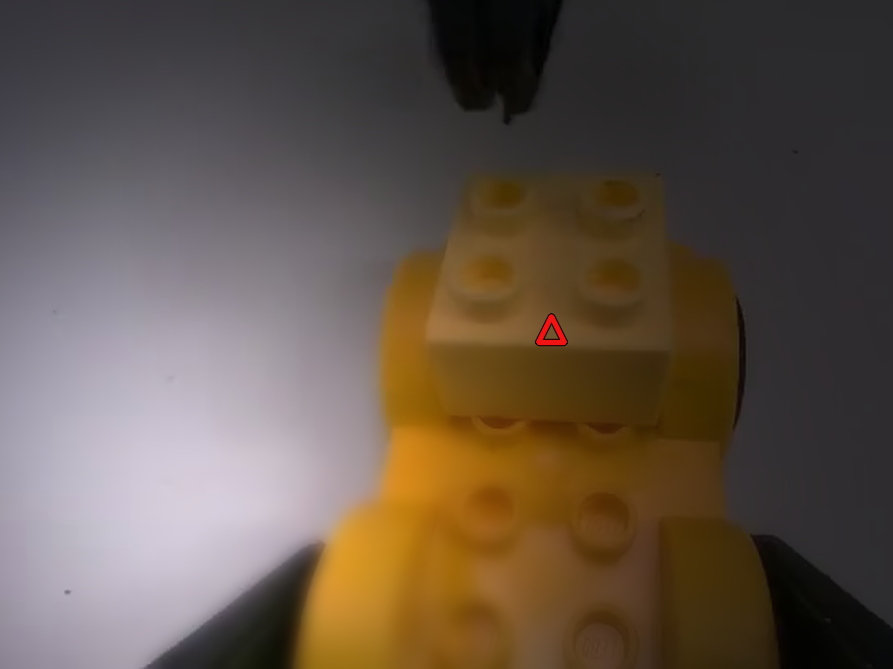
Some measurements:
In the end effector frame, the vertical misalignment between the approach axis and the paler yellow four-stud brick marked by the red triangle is 3.7 cm up.
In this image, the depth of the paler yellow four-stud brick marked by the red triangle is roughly 8.5 cm.
